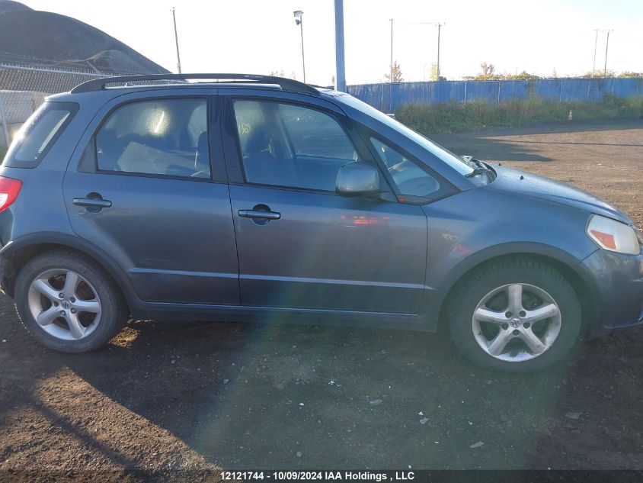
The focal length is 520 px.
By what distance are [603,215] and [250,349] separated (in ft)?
8.37

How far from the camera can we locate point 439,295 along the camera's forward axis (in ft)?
10.8

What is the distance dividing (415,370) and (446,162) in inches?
55.3

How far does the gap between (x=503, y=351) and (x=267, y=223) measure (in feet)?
5.73

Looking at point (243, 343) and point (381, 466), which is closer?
point (381, 466)

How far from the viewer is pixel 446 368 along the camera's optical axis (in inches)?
137

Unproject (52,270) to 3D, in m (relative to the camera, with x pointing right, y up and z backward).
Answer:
(-1.88, -0.20, -3.61)

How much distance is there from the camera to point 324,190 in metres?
3.33

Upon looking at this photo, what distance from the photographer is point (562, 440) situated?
9.02 feet

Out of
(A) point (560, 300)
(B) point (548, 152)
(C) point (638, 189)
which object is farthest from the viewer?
(B) point (548, 152)

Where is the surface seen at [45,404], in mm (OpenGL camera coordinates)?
(-1703, -1000, -3176)

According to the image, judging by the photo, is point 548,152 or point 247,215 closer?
point 247,215

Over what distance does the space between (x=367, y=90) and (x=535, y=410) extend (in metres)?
29.1

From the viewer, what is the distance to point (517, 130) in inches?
1059

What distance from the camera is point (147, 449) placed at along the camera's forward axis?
2.74 metres

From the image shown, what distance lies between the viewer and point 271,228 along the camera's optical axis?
3308mm

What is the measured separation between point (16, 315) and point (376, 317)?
126 inches

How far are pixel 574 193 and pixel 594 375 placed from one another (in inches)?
48.3

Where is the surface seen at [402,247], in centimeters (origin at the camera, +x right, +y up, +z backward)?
(51, -4, -323)

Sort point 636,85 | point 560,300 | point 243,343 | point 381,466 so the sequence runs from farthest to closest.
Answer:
point 636,85
point 243,343
point 560,300
point 381,466

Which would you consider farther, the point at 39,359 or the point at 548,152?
the point at 548,152

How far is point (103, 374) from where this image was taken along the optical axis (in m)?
3.50

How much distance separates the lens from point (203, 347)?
3.83 metres
